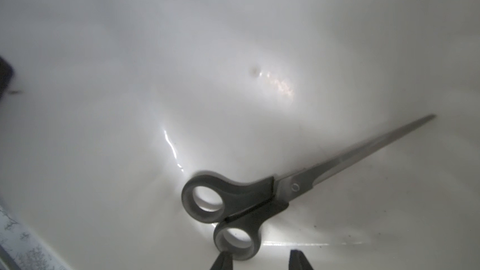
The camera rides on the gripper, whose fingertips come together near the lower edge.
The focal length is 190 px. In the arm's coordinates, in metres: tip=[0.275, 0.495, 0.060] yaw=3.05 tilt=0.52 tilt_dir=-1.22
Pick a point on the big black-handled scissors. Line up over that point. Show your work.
Big black-handled scissors: pixel (254, 202)
Going straight down, the gripper lands at: (274, 230)
Gap right in the picture ~ -0.010 m
Gap up in the picture ~ 0.022 m
Picture right, in the arm's axes = (cos(yaw), sin(yaw)) = (cos(3.05), sin(3.05)) = (-0.996, 0.091)
Picture up, in the arm's axes = (-sin(yaw), cos(yaw)) = (-0.091, -0.996)
Move = gap right * picture right + gap up * picture up = -0.010 * (-0.996, 0.091) + 0.022 * (-0.091, -0.996) = (0.008, -0.023) m
Target = tip + move = (0.275, 0.495) + (0.008, -0.023) = (0.283, 0.472) m
Distance to move = sqrt(0.008**2 + (-0.023)**2) = 0.024 m
Lined up before moving (within 0.02 m)? 0.024 >= 0.02, so no
